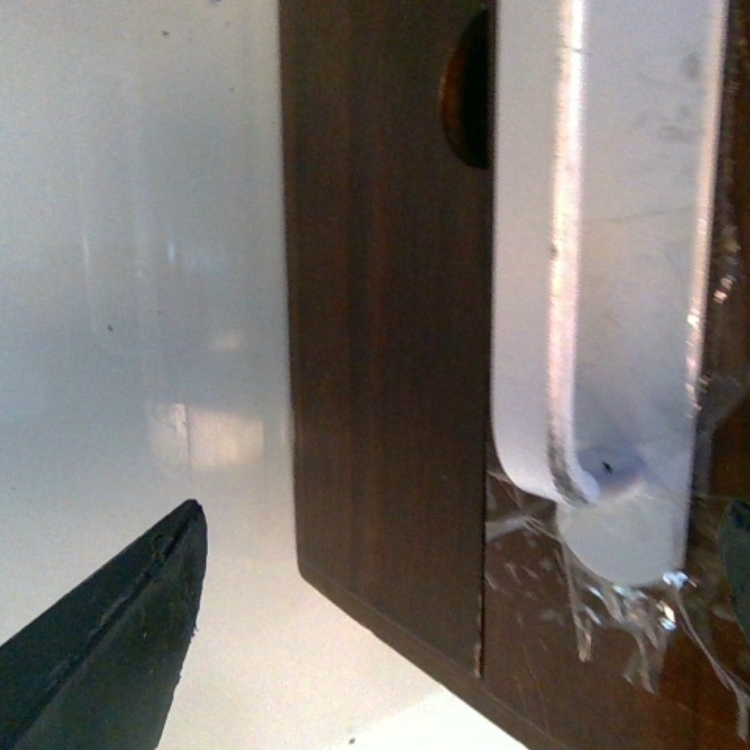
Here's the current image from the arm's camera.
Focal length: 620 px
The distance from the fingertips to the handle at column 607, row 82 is 8.3cm.
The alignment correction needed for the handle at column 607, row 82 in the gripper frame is 2.8cm to the right and 6.1cm up.
